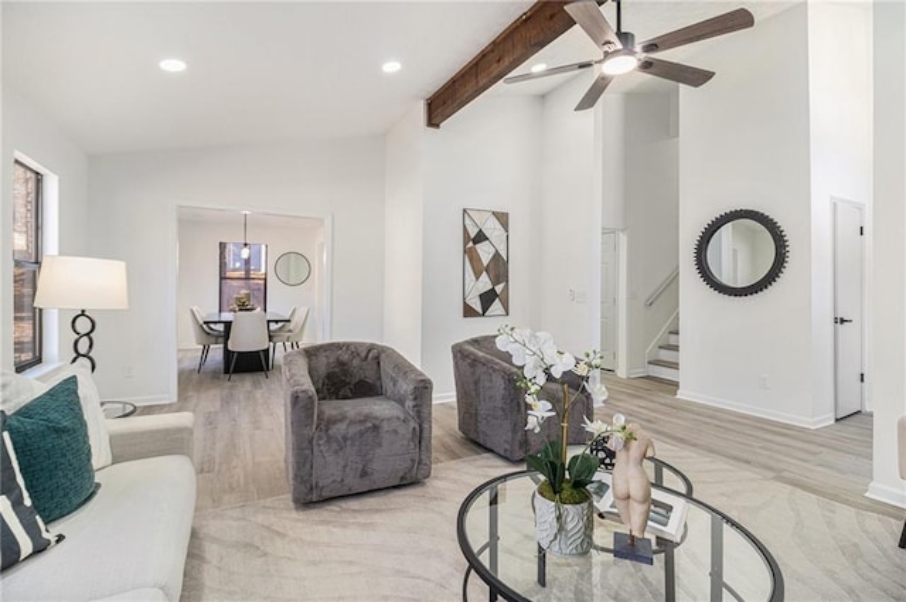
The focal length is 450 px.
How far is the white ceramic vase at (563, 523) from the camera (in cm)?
145.0
